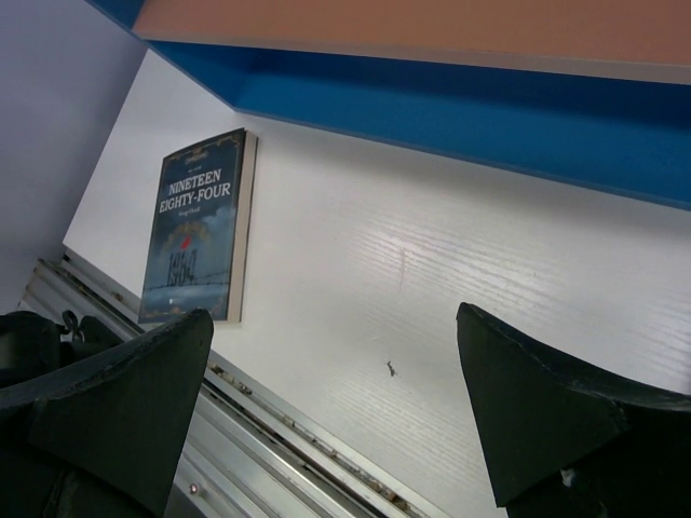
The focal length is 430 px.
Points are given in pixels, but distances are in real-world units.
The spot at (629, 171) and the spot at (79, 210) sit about 69 centimeters from each other.
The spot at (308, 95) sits 44 centimeters from the camera.
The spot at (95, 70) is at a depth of 63 centimeters.
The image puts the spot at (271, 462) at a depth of 37 centimeters.
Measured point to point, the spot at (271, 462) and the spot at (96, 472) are 32 centimeters apart.
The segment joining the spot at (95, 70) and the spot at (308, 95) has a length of 40 centimeters.
